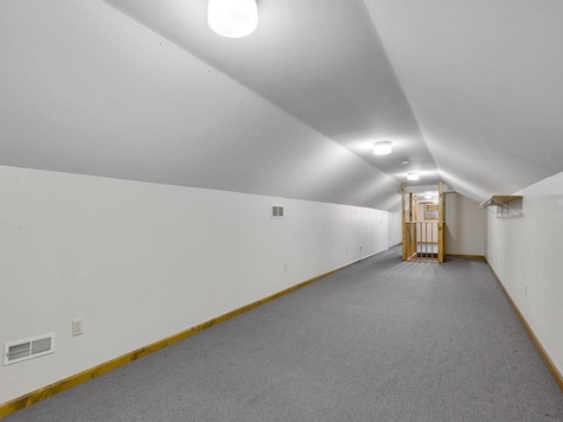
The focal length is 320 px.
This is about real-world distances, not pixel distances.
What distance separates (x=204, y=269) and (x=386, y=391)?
2171 millimetres

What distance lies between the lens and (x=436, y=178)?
26.7ft

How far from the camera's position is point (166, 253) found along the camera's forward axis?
10.3 feet

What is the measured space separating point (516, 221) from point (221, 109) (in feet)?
12.8

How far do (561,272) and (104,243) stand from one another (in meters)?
3.43

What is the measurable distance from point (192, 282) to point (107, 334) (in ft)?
3.28

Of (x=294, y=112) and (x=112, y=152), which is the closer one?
(x=112, y=152)

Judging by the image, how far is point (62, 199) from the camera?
230 centimetres

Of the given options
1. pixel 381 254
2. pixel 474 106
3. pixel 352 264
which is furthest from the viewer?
pixel 381 254

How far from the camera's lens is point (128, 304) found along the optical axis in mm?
2741

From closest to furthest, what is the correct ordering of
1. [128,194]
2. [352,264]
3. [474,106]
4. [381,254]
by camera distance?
[474,106], [128,194], [352,264], [381,254]

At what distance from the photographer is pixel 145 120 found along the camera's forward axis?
7.43 feet

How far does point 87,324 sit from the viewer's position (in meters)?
2.42

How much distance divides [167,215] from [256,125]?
48.6 inches

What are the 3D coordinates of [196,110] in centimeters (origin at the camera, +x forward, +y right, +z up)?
(243, -64, 74)

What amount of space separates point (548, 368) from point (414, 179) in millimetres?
5804

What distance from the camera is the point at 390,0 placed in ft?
4.55

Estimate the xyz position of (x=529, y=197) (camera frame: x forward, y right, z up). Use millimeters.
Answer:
(3446, 2542, 131)

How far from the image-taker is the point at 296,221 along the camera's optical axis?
18.2ft

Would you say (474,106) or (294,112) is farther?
(294,112)

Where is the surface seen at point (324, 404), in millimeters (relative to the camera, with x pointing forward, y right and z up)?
(2080, 275, -1274)

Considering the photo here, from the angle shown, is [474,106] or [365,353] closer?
[474,106]

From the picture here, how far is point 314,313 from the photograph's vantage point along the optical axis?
412 cm
